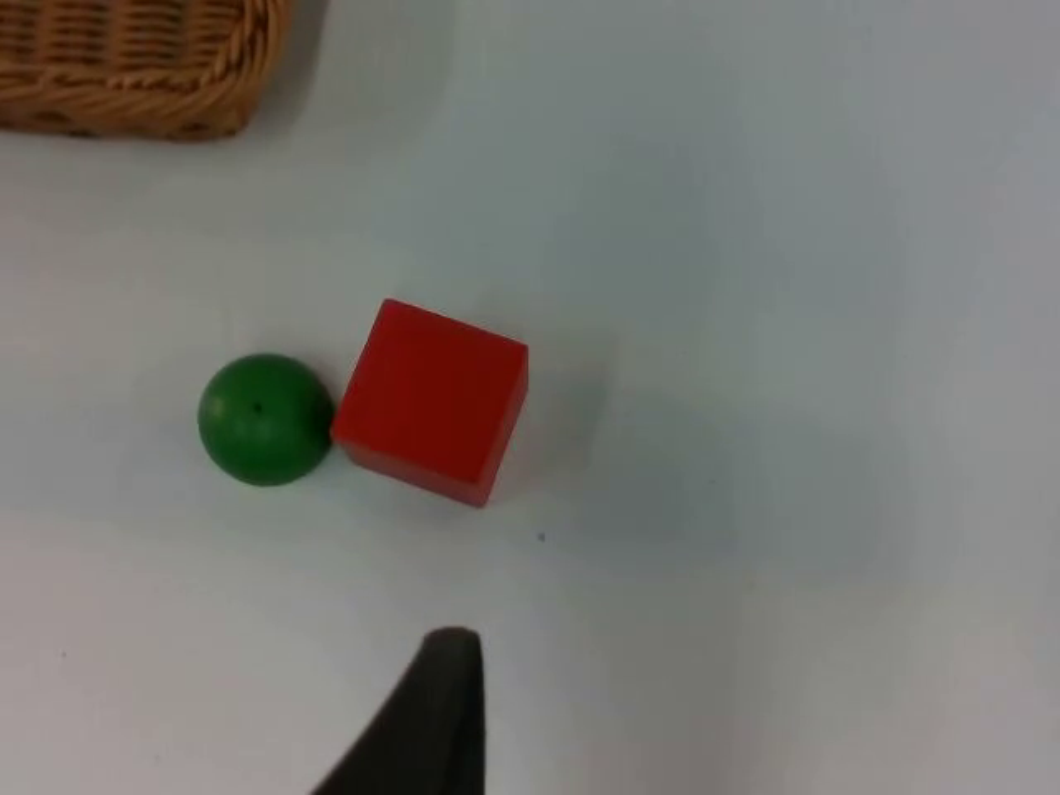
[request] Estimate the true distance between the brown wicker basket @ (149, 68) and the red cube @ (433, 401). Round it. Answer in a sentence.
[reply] It's about 18 cm.
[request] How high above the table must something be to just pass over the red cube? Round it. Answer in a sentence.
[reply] Its top is 5 cm up.
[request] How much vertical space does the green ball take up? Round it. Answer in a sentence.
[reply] Its top is 4 cm up.
